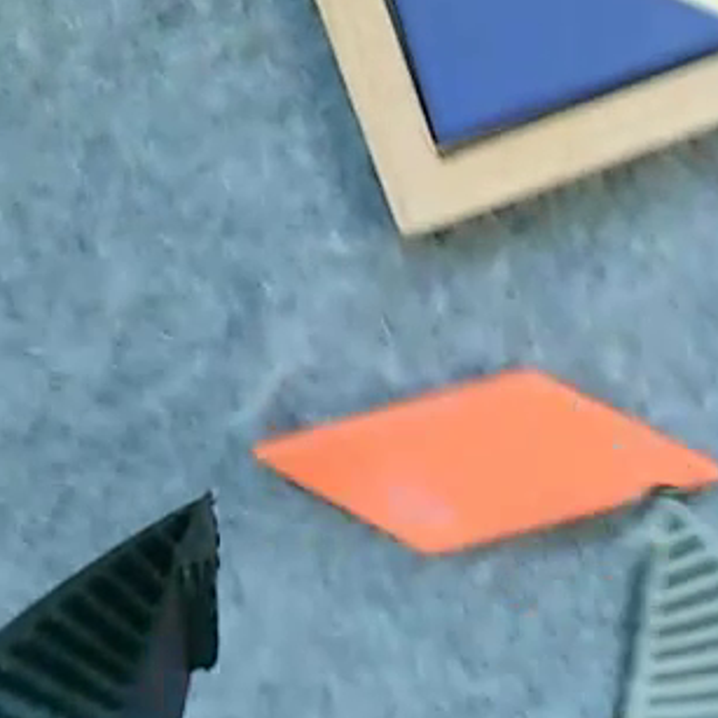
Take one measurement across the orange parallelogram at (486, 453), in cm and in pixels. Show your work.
True span ≈ 2.5 cm
Edges: (468, 385), (508, 536)
Span in the image = √((508 - 468)² + (536 - 385)²) = 156 px
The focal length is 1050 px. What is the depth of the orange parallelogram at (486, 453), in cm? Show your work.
Distance from the camera = focal length × true span / span in the image = 1050 × 2.5 / 156 = 16.8 cm
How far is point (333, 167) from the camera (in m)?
0.175
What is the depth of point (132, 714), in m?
0.097
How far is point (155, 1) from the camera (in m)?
0.176
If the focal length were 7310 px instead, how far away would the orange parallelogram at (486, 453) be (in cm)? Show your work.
Distance from the camera = focal length × true span / span in the image = 7310 × 2.5 / 156 = 117.1 cm
